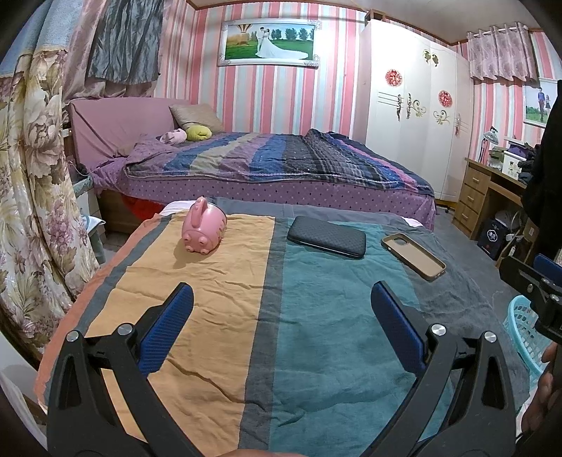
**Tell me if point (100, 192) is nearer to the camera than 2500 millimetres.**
yes

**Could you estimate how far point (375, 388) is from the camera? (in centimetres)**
16.4 centimetres

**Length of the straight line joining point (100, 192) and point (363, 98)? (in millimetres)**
2713 millimetres

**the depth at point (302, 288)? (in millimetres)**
312 millimetres

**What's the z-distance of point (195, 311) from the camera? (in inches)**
9.9 inches

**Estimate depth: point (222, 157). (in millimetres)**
1075 millimetres

